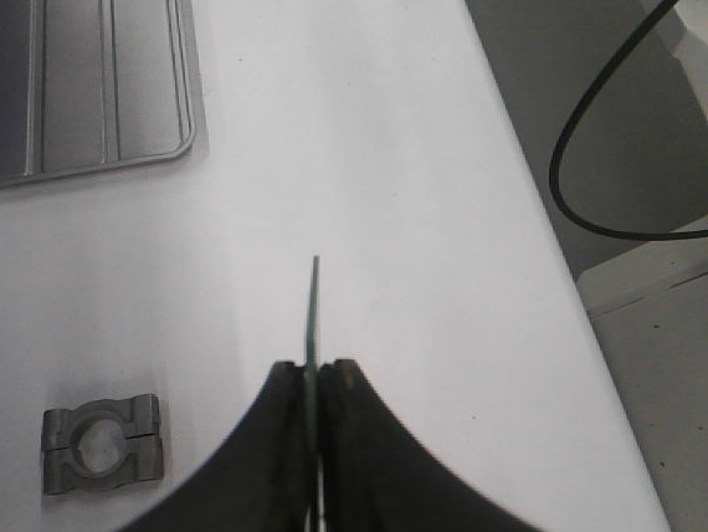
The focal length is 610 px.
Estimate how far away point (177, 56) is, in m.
0.38
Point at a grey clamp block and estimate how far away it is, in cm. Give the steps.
Position in the image: (129, 455)
Edges: (43, 449), (160, 439)
Apparent span = √((160 − 43)² + (449 − 439)²) = 117 px
Physical span ≈ 5.3 cm
Distance from the camera = focal length × physical span / apparent span = 610 × 5.3 / 117 = 27.6 cm
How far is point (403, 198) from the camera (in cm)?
33.8
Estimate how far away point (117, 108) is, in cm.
36.3
